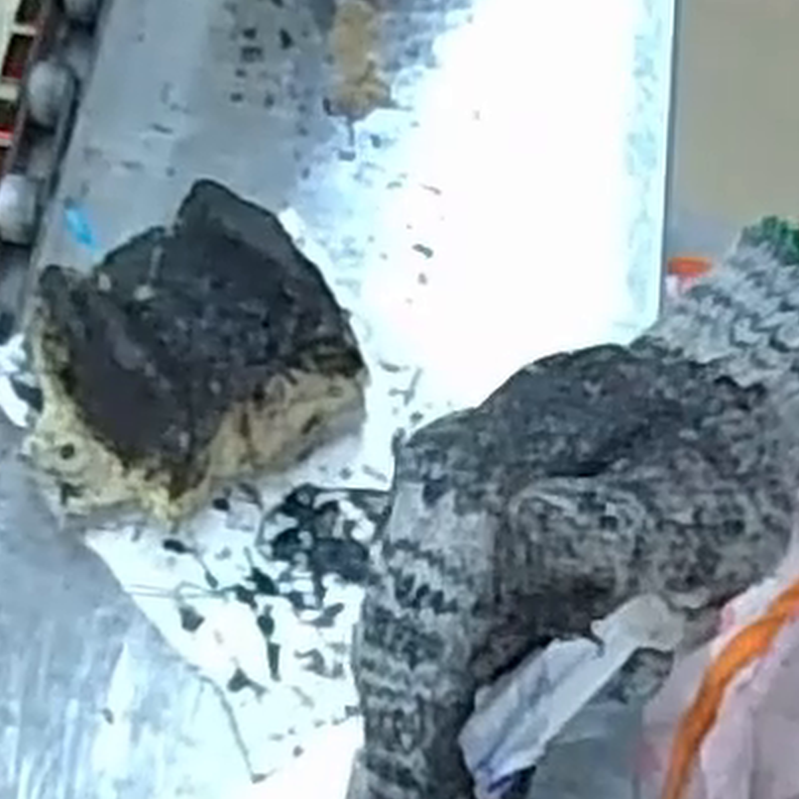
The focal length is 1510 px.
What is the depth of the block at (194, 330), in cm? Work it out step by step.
Edge pixels: (30, 464), (333, 291)
Actual span ≈ 11.3 cm
Span in pixels = √((333 − 30)² + (464 − 291)²) = 349 px
Distance from the camera = focal length × actual span / span in pixels = 1510 × 11.3 / 349 = 48.9 cm
